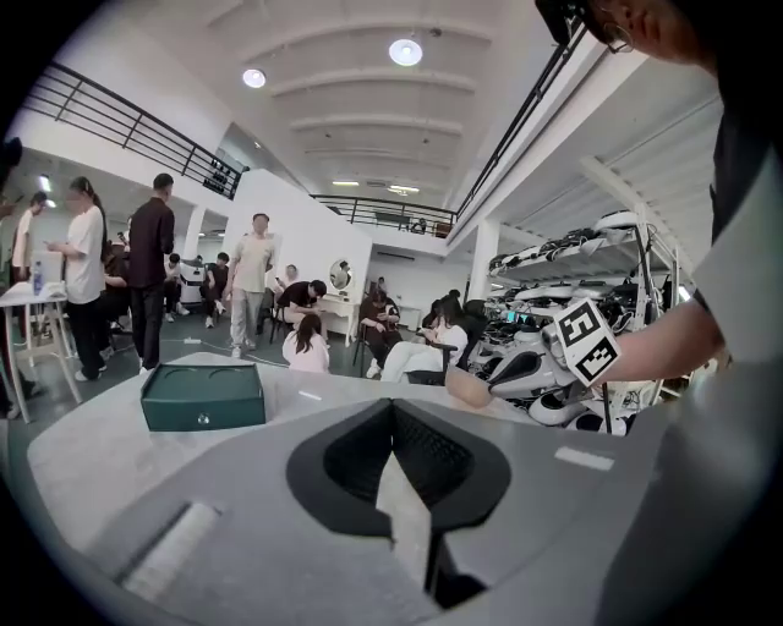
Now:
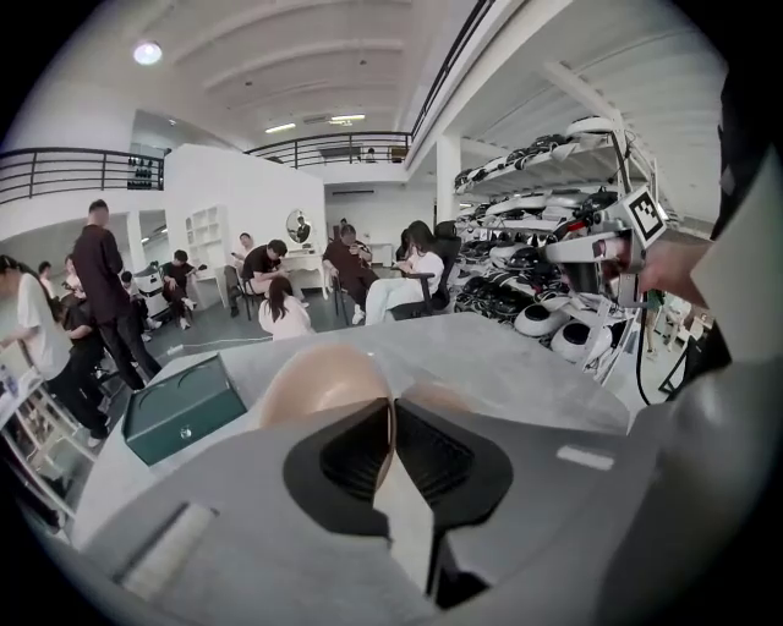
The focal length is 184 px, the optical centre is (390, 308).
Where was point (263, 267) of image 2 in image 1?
[300, 300]
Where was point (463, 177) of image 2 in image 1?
[497, 261]
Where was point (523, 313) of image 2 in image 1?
[539, 400]
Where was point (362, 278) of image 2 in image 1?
[387, 337]
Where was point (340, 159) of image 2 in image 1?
[391, 224]
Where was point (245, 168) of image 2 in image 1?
[307, 208]
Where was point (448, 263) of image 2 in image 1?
[472, 339]
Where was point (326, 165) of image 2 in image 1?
[377, 226]
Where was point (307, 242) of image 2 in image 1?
[344, 290]
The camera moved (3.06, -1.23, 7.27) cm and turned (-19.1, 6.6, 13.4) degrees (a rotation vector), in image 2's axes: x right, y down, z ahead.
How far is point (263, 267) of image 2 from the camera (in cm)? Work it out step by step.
In image 1: (300, 300)
Lens distortion: too large to triangulate
Estimated depth ≈ 211.8 cm
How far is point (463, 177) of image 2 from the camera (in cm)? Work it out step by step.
In image 1: (497, 261)
Lens distortion: too large to triangulate
Estimated depth ≈ 178.3 cm
